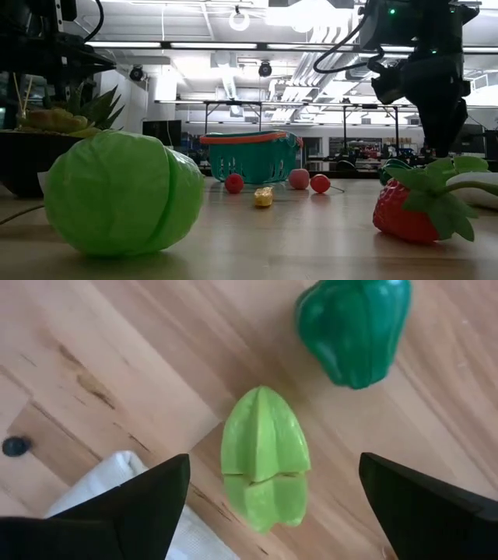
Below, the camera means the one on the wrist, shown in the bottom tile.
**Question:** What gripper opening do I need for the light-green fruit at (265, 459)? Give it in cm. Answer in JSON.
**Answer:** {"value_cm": 4.8}

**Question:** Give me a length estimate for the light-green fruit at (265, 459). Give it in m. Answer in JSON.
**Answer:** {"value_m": 0.078}

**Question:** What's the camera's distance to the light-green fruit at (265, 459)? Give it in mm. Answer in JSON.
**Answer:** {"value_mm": 127}

